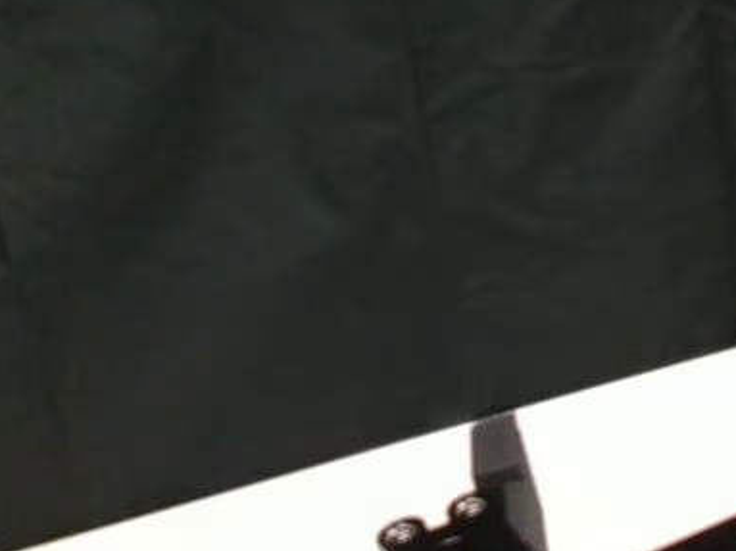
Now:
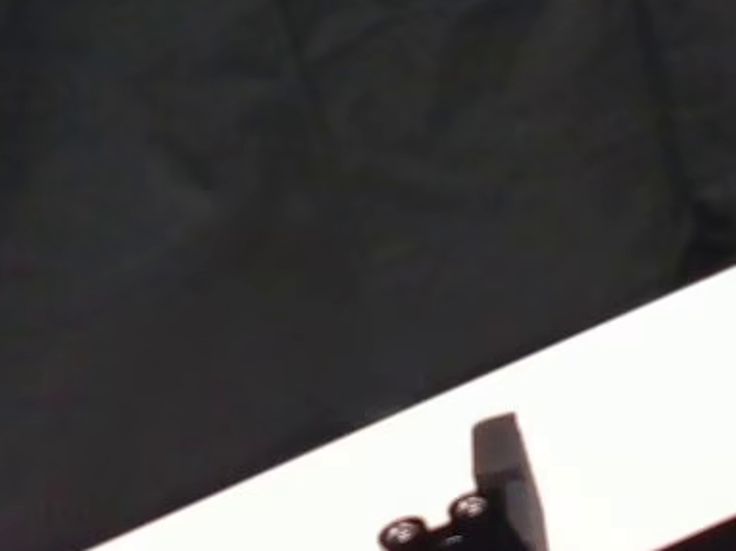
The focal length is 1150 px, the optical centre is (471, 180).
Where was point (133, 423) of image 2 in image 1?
[250, 397]
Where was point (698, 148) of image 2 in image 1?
out of view
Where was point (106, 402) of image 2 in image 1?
[231, 376]
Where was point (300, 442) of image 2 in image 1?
[384, 436]
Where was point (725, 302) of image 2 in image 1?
out of view
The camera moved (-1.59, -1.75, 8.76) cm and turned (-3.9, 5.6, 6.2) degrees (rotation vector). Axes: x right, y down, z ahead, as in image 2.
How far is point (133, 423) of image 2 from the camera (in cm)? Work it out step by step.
Same point in image 1: (250, 397)
Lens distortion: small
Without the rotation = (250, 397) rotated by (3.9, -5.6, -6.2) degrees = (155, 350)
Disparity in y = 350 - 423 = -73 px
Pixels from centre = 350 - 180 = 170 px
Depth = (focal length · move down - pixels from centre · move ahead) / disparity = (1150 · (-1.75) - 170 · 8.76) / (-73) = (-2012.5 - 1489.2) / (-73) = -3501.7 / (-73) = 48.0 cm
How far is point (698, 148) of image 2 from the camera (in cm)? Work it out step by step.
Same point in image 1: out of view, so can't triangulate
Depth by eye ≈ 57.5 cm
